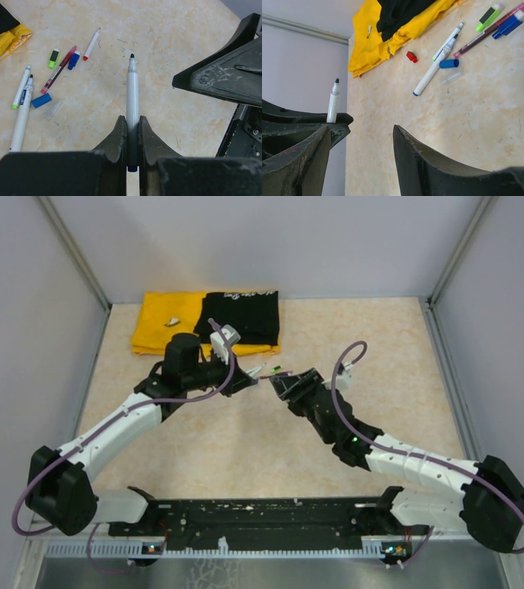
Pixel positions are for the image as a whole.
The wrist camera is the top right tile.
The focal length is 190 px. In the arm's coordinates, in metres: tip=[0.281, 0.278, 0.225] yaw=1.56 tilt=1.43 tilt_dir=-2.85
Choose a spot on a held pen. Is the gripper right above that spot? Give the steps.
Held pen: at (333, 101)
Where the gripper would land: (513, 145)
Offset right in the image ≈ -0.034 m
Offset up in the image ≈ 0.033 m
Image right, in the arm's axes = (cos(yaw), sin(yaw)) = (cos(1.56), sin(1.56)) = (0.011, 1.000)
Image up, in the arm's axes = (-sin(yaw), cos(yaw)) = (-1.000, 0.011)
Move = offset right × image right + offset up × image up = -0.034 × (0.011, 1.000) + 0.033 × (-1.000, 0.011) = (-0.033, -0.034) m
New position = tip + move = (0.281, 0.278) + (-0.033, -0.034) = (0.248, 0.244) m
Distance to move = √((-0.033)² + (-0.034)²) = 0.047 m
Lined up (within 0.02 m)? 0.047 ≥ 0.02, so no
